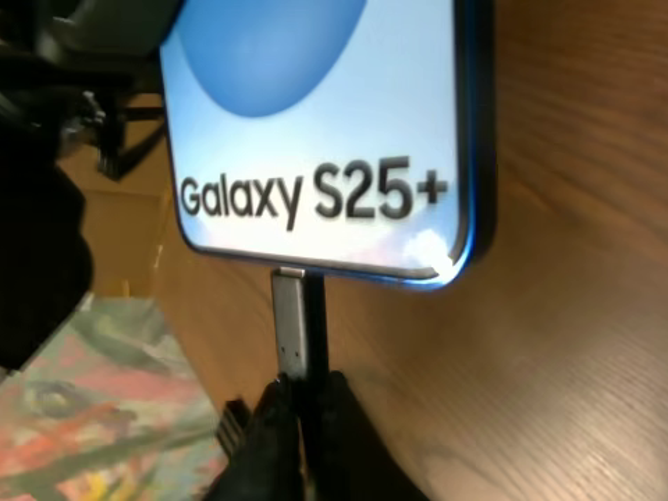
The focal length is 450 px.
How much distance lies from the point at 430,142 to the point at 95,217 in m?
0.796

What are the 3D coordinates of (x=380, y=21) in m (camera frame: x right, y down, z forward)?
(0.006, -0.032, 0.063)

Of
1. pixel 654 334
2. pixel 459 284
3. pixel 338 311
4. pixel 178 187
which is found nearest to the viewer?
pixel 178 187

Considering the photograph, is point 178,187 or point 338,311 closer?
point 178,187

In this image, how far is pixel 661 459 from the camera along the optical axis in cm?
26.2

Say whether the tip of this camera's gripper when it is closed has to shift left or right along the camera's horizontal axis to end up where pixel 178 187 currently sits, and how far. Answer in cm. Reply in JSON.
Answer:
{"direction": "left", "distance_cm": 2.7}

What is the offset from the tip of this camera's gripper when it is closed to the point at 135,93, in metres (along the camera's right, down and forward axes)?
(-0.046, -0.077, 0.025)

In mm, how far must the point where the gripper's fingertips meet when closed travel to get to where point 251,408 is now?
515

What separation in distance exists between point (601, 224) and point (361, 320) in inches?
8.50

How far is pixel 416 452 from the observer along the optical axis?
381mm

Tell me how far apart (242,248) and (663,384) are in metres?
0.271

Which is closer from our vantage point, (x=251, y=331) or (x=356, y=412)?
(x=356, y=412)

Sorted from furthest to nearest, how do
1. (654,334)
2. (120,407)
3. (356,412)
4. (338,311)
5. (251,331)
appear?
1. (120,407)
2. (251,331)
3. (338,311)
4. (654,334)
5. (356,412)

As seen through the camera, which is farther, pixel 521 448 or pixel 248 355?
pixel 248 355

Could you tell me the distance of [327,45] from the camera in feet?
0.227

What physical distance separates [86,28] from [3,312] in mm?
128

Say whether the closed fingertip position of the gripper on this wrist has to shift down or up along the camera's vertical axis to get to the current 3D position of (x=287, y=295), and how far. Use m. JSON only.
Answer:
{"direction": "up", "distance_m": 0.025}

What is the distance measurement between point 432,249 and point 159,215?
2.662 feet

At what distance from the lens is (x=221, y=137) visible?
8.8cm

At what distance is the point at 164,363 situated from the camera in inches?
39.35

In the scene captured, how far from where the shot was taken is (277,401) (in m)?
0.080

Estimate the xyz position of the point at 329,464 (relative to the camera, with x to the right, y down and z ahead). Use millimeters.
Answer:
(-1, 29, 61)

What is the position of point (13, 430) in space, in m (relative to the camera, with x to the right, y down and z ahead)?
(-0.642, 0.362, 0.845)

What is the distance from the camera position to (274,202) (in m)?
0.082

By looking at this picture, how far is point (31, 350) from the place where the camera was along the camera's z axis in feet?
0.565

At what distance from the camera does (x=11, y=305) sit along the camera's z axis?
0.162 m

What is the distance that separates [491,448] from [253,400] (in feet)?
1.049
